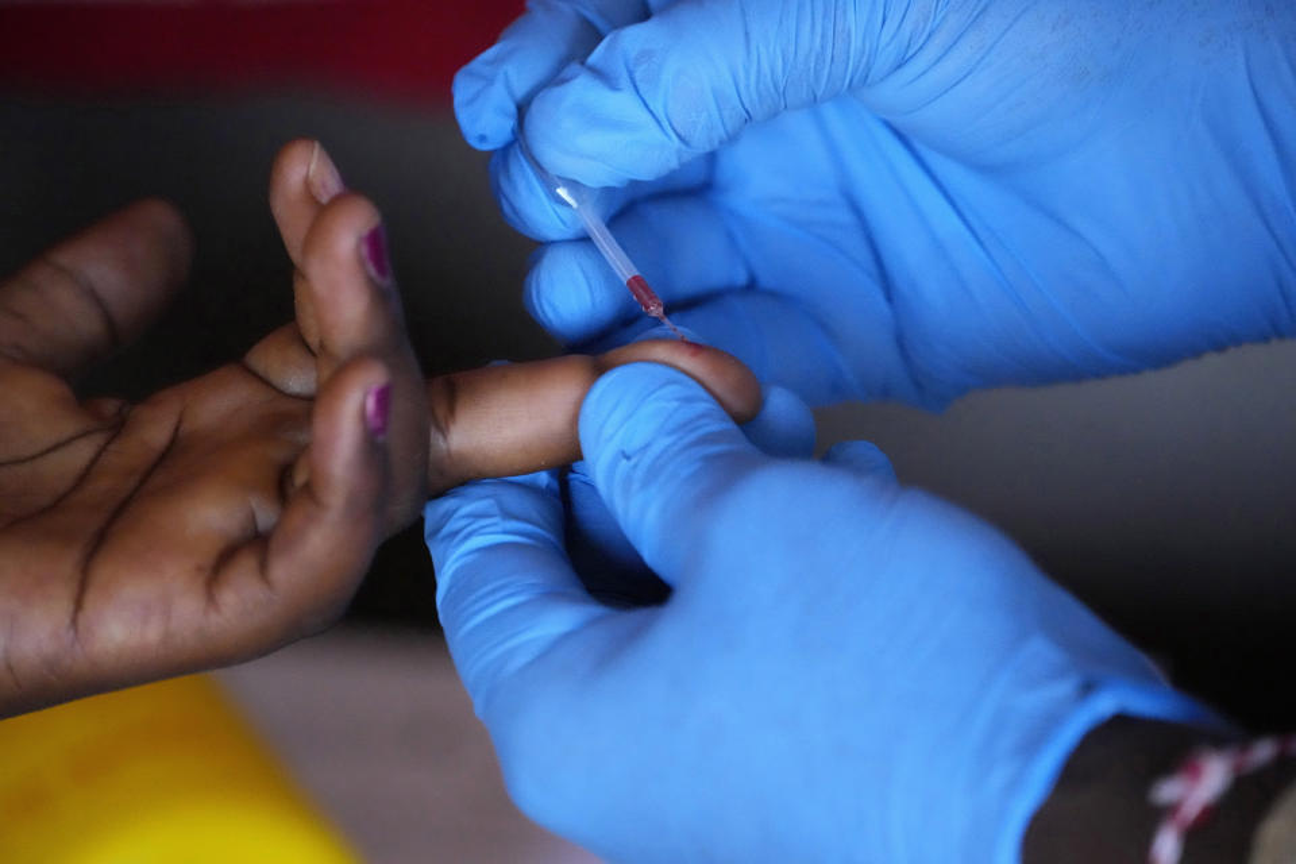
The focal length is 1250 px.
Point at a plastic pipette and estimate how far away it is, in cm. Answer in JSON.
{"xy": [598, 236], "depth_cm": 18.0}
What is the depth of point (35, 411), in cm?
16.9
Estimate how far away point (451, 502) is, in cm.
17.0
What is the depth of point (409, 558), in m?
0.245
